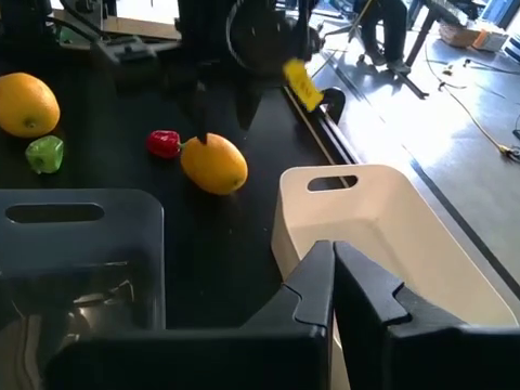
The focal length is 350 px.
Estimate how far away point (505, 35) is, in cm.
422.0
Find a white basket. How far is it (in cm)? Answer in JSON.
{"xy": [376, 215], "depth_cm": 39.3}
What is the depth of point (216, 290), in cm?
30.3
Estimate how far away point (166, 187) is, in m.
0.372
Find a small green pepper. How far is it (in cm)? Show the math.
Position in the image: (46, 147)
Opposite edges: (44, 137), (44, 172)
Apparent span = 172 - 137 = 35 px
Real span ≈ 3.4 cm
Distance = focal length · real span / apparent span = 350 · 3.4 / 35 = 34.0 cm
